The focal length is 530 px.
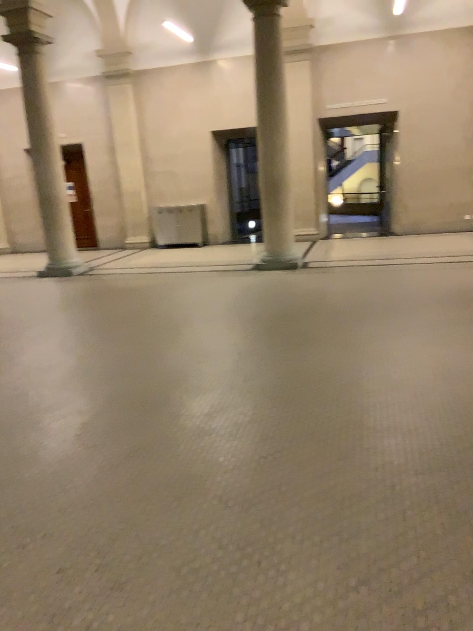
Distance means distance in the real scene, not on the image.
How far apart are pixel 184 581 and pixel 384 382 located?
2292mm

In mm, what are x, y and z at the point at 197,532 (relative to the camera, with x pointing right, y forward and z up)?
(-173, 2383, -1012)

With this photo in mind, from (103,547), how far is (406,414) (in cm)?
201

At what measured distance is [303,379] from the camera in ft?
13.3

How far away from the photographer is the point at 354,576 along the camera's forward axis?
2057 mm

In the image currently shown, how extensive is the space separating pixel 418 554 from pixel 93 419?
90.2 inches

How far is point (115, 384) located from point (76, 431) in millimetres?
802

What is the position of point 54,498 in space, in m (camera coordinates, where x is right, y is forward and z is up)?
(-0.94, 2.74, -0.98)

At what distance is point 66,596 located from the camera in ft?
6.77

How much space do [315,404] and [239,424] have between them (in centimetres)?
57

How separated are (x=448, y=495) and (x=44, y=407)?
9.19 ft

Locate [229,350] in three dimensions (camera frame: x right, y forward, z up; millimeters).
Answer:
(-58, 4883, -384)

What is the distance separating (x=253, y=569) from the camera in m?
2.13

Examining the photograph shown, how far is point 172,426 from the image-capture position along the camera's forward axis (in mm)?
3443

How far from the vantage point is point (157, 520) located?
98.1 inches

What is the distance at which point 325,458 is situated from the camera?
115 inches

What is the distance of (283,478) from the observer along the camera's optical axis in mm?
2758

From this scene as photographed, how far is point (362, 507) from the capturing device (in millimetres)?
2473
